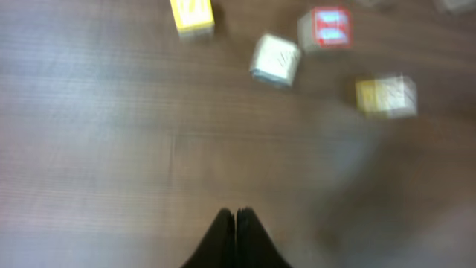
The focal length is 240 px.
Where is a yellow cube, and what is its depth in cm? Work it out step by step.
Pixel: (192, 10)
Edges: (175, 19), (212, 14)
Apparent span = sqrt((212 - 175)^2 + (19 - 14)^2) = 37 px
Physical span: about 3.0 cm
Distance from the camera = focal length * physical span / apparent span = 240 * 3.0 / 37 = 19.5 cm
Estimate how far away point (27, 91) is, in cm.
20.8
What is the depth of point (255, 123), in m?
0.240
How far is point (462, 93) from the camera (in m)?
0.271
